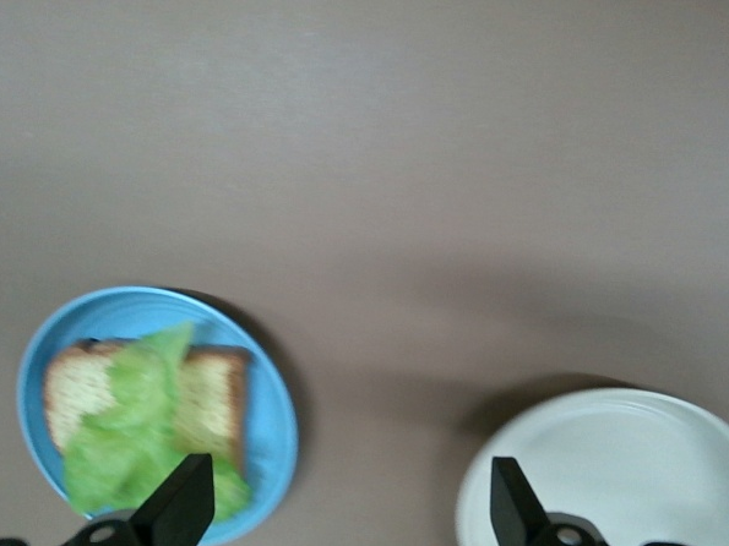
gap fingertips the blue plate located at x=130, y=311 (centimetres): 23.2
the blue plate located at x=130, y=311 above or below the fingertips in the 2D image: above
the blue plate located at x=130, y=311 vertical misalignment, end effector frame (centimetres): 3.1 up
